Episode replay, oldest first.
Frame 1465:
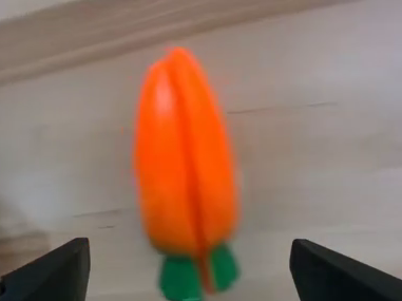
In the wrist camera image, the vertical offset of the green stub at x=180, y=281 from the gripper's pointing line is 25 millimeters down.
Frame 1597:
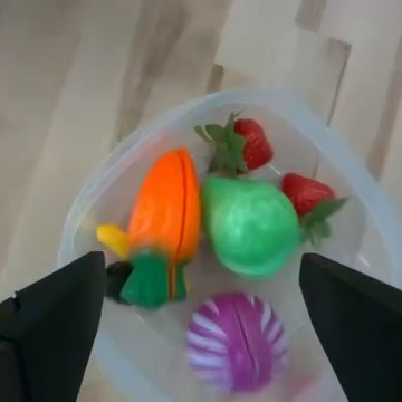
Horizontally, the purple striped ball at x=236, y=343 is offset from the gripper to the right.
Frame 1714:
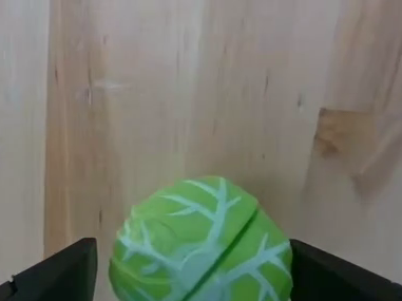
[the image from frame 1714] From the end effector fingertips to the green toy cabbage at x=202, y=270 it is 23 millimeters.
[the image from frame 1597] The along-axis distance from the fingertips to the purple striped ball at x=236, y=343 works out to 58 millimeters.
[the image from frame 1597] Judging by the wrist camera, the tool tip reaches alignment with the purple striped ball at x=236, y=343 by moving down.
